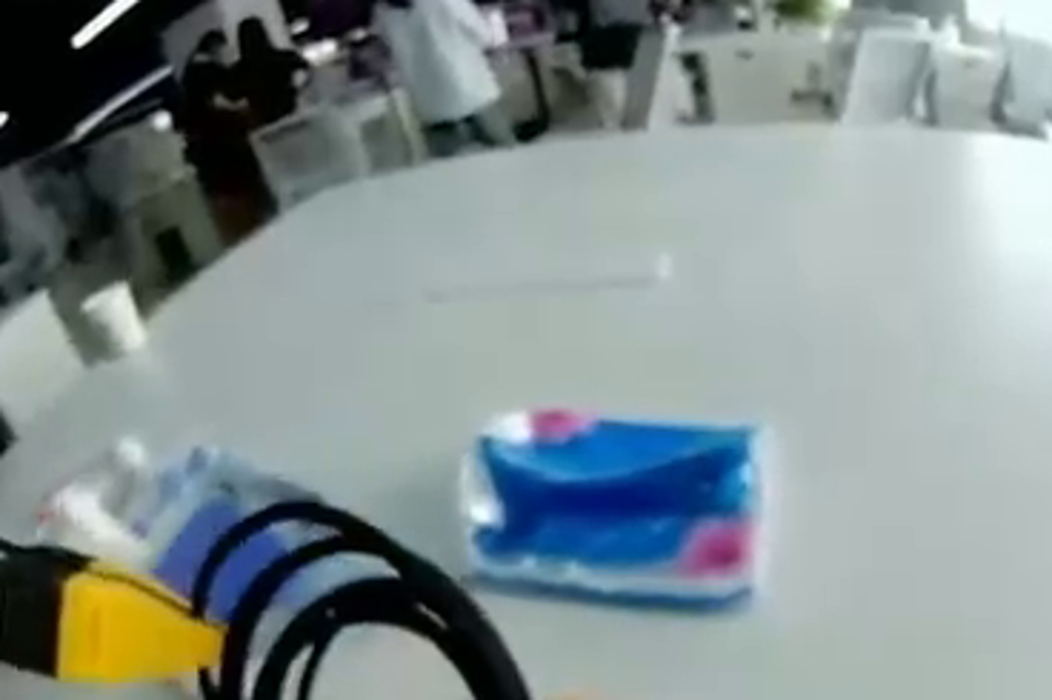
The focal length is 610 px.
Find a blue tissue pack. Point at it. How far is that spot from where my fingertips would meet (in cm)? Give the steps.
Where the fingertips would meet: pixel (550, 689), depth ≈ 12.8 cm
Blue tissue pack: pixel (607, 510), depth ≈ 26.9 cm
Ahead = object depth - fingertip depth = 26.9 - 12.8 = 14.1 cm
Right of the fingertips ≈ 3.7 cm
Down from the fingertips ≈ -2.5 cm
Straight-line distance = √(ahead² + right² + down²) = √(14.1² + 3.7² + (-2.5)²) = 14.8 cm
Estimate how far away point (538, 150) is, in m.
0.935
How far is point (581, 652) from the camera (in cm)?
23.1
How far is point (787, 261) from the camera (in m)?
0.441
